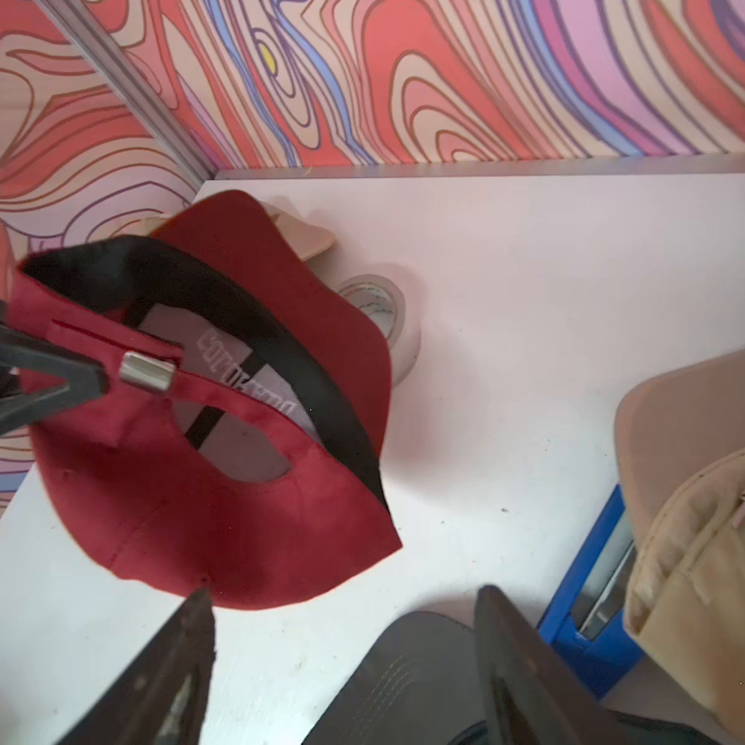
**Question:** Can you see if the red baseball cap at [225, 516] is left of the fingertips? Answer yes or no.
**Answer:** yes

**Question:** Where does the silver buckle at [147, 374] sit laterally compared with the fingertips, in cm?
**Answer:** 9.6 left

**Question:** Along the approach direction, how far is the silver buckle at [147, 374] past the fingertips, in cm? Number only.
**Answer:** 11.1

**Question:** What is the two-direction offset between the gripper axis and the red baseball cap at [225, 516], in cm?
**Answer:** 6.7 left, 7.4 down

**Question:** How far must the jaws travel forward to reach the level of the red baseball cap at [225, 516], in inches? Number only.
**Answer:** 4.0

